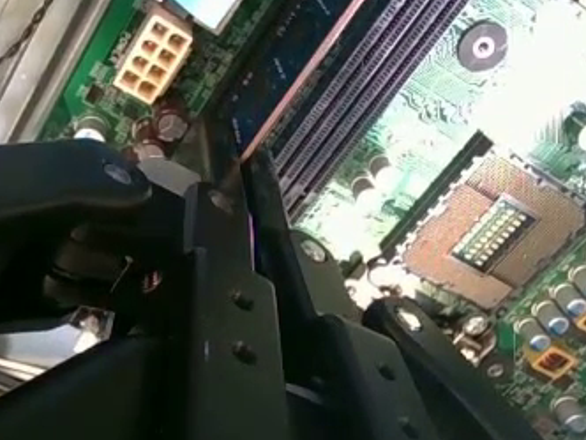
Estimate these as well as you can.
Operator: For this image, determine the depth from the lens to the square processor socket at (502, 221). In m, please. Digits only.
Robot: 0.187
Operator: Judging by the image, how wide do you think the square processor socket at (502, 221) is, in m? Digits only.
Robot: 0.039
